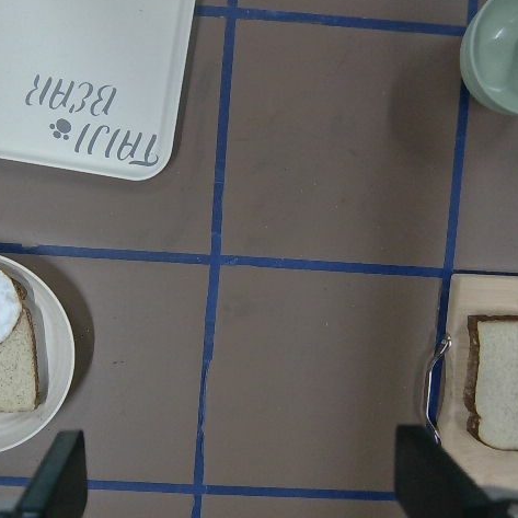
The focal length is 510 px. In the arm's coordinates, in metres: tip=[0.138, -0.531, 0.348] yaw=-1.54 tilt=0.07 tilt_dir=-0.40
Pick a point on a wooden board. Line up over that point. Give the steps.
Wooden board: pixel (475, 294)
Where the gripper would land: (202, 303)
Offset right in the picture ≈ 0.275 m
Offset up in the picture ≈ 0.005 m
Picture right, in the arm's axes = (cos(yaw), sin(yaw)) = (cos(-1.54), sin(-1.54)) = (0.031, -1.000)
Picture up, in the arm's axes = (-sin(yaw), cos(yaw)) = (1.000, 0.031)
Move = offset right * picture right + offset up * picture up = 0.275 * (0.031, -1.000) + 0.005 * (1.000, 0.031) = (0.014, -0.275) m
New position = tip + move = (0.138, -0.531) + (0.014, -0.275) = (0.152, -0.806) m
Length of the move = sqrt(0.014^2 + (-0.275)^2) = 0.275 m
Lined up to begin with (within 0.02 m)? 0.275 >= 0.02, so no
